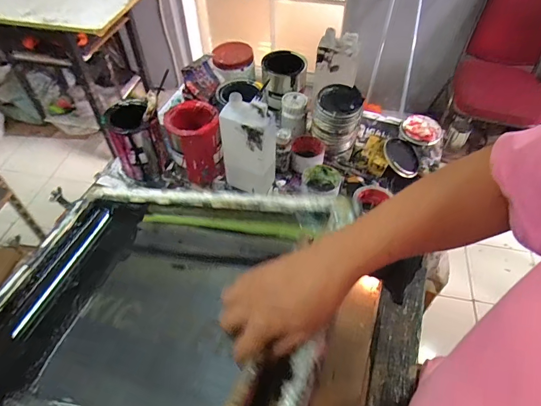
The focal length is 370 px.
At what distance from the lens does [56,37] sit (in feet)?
5.042

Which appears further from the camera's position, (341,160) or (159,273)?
(341,160)

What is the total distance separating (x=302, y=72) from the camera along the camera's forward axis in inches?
34.58

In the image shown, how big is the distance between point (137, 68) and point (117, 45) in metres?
0.181

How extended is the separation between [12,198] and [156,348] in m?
1.225

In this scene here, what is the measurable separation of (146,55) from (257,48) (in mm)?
706

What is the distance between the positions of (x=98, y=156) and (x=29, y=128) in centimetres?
54.3

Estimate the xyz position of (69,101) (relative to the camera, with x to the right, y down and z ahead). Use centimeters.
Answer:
(-106.9, -54.5, 200.0)

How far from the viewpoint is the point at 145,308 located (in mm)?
563

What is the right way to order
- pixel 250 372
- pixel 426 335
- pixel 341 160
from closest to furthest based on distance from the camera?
pixel 250 372, pixel 341 160, pixel 426 335

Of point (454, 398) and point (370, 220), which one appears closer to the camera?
point (454, 398)

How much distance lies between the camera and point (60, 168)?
2029mm

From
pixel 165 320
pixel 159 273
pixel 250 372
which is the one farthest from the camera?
pixel 159 273

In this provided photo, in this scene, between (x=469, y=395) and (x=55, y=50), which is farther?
(x=55, y=50)

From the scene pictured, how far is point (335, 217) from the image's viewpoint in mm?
538

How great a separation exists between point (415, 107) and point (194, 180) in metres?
2.177

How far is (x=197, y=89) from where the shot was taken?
32.08 inches

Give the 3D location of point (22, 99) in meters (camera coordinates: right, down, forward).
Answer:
(-1.427, -0.596, 2.169)

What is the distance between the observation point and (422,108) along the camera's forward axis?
8.285 ft

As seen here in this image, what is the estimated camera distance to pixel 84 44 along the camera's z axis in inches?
64.68

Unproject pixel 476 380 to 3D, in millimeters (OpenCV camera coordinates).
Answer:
(160, 138, 279)

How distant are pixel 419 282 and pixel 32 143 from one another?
2.279m

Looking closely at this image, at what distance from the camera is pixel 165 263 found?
0.620 metres
